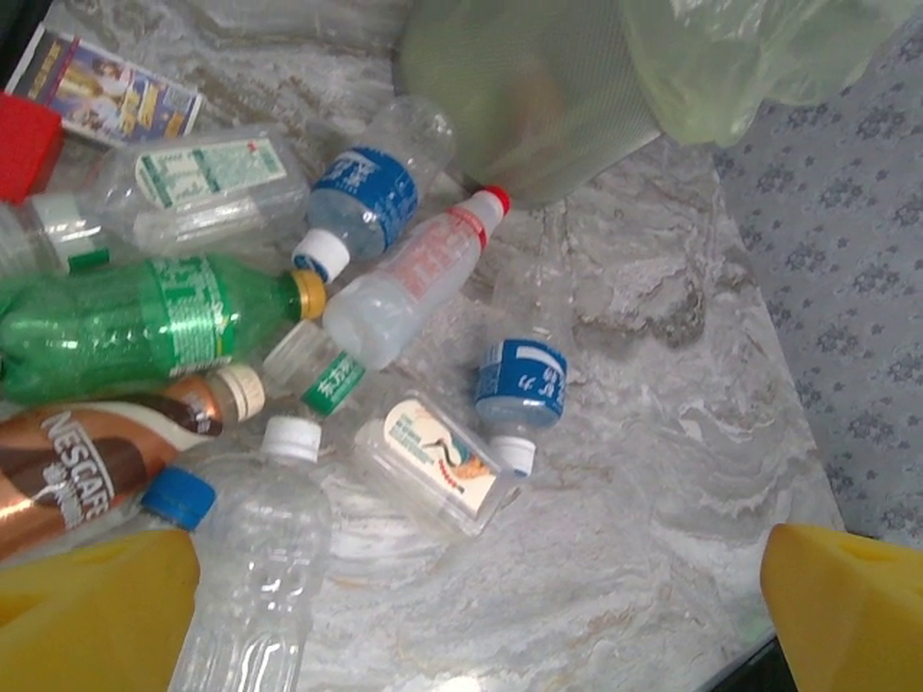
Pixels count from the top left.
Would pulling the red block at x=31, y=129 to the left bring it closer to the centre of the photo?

no

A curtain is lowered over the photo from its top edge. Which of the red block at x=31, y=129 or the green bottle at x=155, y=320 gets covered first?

the red block

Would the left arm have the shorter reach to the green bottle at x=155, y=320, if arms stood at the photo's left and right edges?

yes

